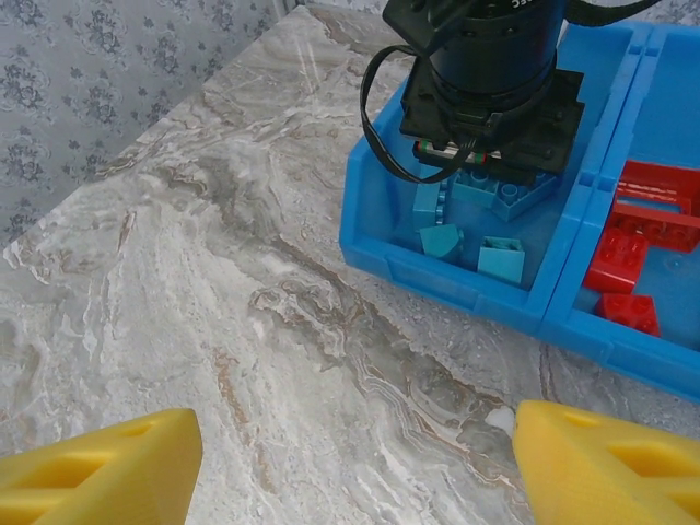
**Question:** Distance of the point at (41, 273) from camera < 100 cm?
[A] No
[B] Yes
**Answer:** B

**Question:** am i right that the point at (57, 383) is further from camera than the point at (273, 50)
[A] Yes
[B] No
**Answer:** B

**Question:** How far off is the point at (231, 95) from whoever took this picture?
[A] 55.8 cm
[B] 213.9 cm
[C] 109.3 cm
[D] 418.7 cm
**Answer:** A

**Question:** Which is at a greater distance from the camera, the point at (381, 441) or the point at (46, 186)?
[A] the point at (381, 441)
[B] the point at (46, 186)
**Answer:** B

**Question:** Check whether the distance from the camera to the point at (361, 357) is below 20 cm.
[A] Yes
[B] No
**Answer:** B

